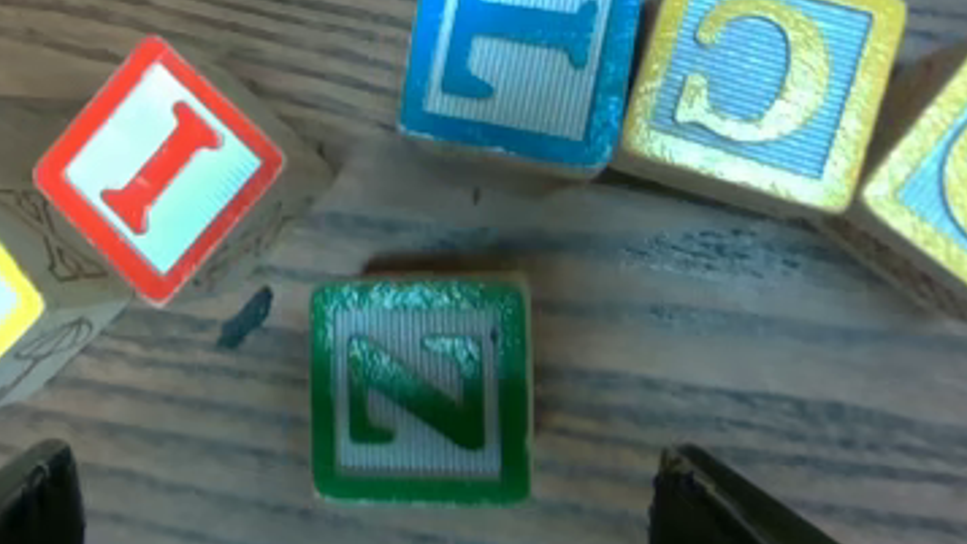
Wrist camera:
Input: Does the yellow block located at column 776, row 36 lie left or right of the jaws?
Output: Right for the yellow block located at column 776, row 36.
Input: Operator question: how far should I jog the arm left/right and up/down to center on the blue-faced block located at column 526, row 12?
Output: 0.022 metres right and 0.041 metres up, then it's aligned.
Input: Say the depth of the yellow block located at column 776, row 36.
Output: Somewhere near 0.112 metres.
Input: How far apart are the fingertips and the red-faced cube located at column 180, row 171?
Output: 0.054 metres away.
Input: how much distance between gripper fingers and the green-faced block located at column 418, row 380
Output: 0.025 metres from the fingertips.
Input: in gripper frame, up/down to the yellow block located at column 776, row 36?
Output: Jog 0.040 metres up.
